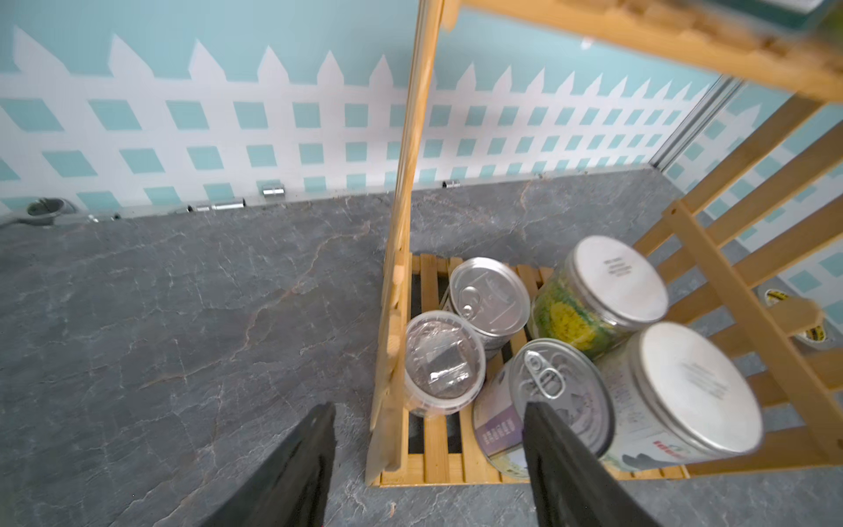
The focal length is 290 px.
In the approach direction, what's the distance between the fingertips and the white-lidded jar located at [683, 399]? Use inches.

about 2.8 inches

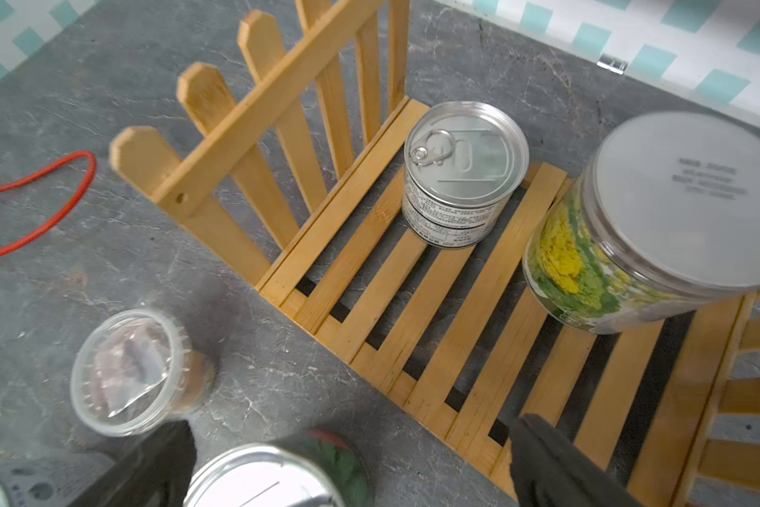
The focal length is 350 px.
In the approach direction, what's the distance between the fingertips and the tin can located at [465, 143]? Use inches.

about 6.6 inches

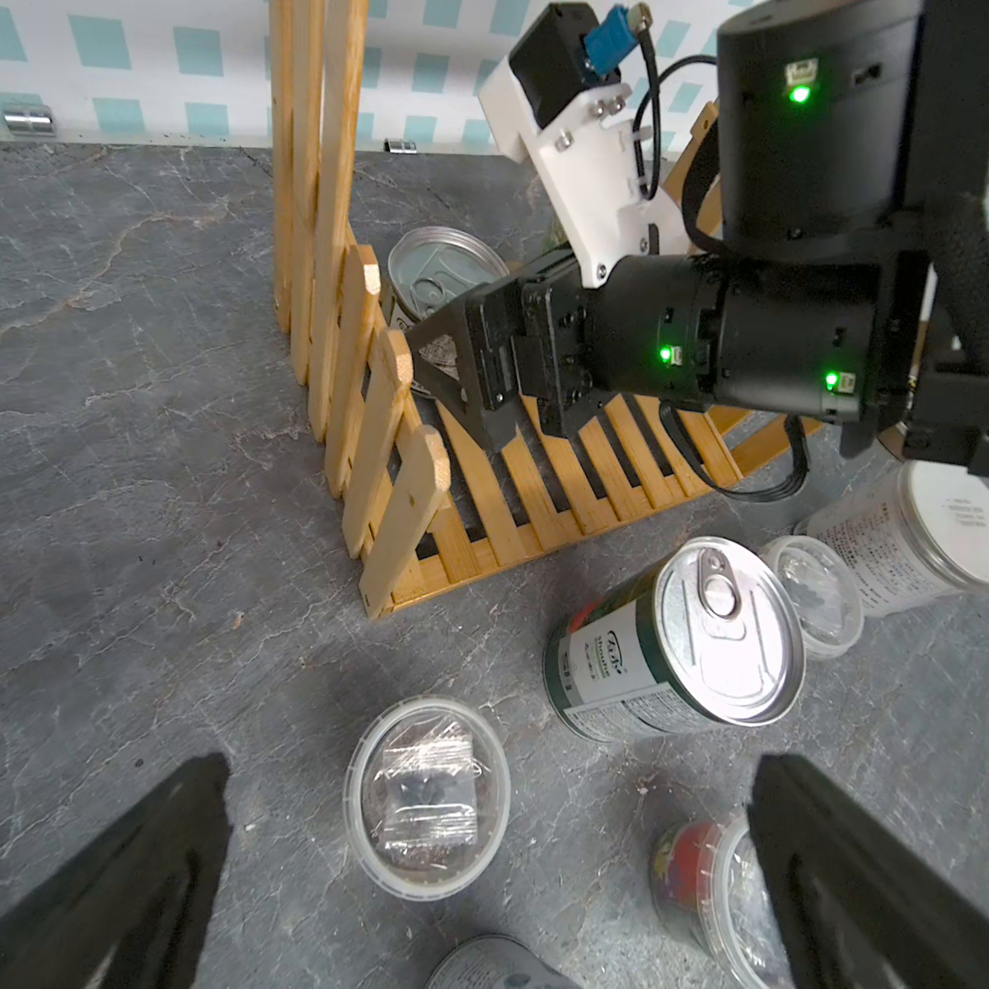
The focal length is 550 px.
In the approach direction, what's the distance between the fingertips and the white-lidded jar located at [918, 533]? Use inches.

about 8.8 inches

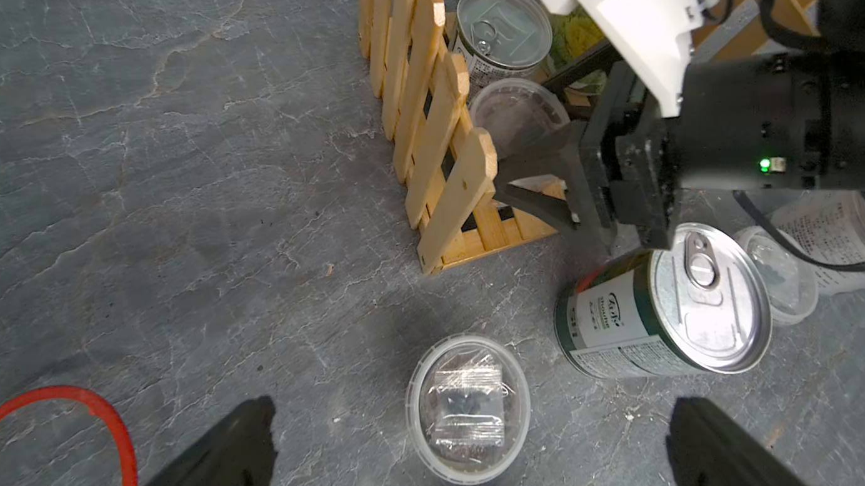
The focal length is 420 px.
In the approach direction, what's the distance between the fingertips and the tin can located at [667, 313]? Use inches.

about 4.0 inches

